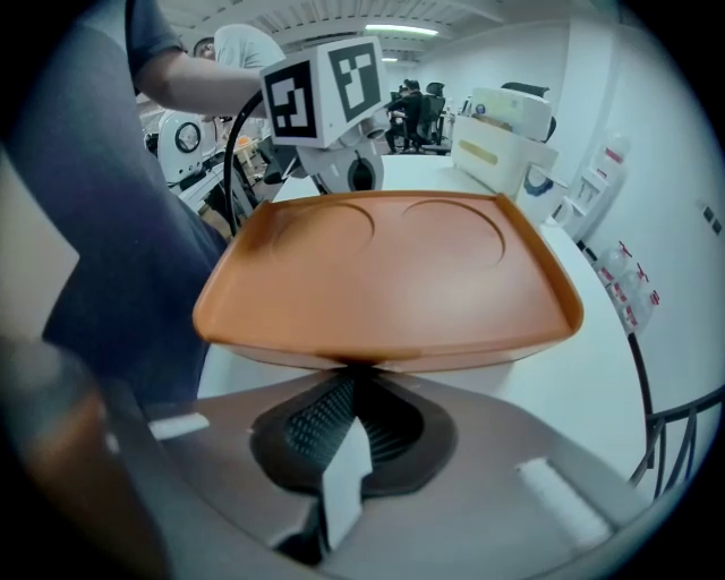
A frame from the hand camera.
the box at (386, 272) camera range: 10cm
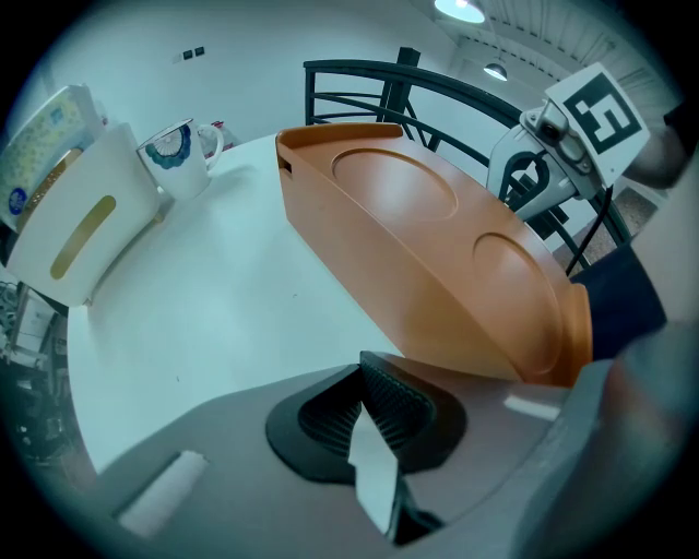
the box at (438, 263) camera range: 6cm
